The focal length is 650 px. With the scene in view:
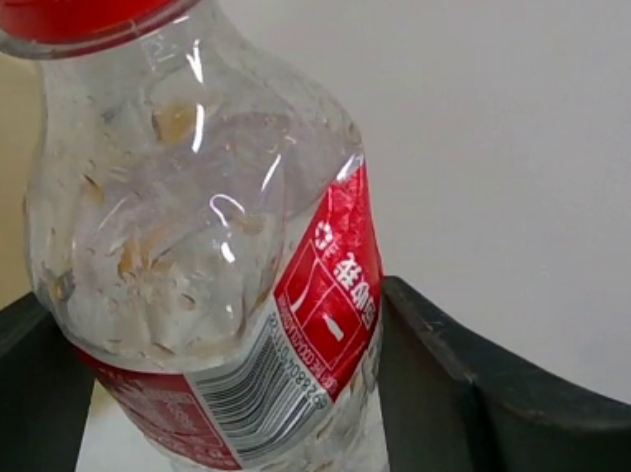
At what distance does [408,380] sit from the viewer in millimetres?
116

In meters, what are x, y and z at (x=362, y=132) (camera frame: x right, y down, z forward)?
(0.045, -0.101, 0.638)

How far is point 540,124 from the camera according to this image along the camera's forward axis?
0.557 meters

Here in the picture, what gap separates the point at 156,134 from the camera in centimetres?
9.8

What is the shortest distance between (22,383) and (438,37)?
0.552m

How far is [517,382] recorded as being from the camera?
3.44 inches

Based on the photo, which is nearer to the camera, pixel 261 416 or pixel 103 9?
pixel 103 9

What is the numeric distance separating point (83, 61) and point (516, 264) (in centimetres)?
54.3

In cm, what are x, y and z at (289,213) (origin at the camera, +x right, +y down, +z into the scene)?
(-0.4, -0.4, 10.3)

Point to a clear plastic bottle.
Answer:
(205, 258)

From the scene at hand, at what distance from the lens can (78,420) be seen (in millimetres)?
128

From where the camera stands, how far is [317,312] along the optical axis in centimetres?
11.0

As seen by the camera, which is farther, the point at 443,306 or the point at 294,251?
the point at 443,306

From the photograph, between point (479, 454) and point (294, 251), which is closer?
point (479, 454)

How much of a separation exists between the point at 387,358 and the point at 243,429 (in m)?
0.034

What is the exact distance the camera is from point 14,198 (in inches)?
15.91

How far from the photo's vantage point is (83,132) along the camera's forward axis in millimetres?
98
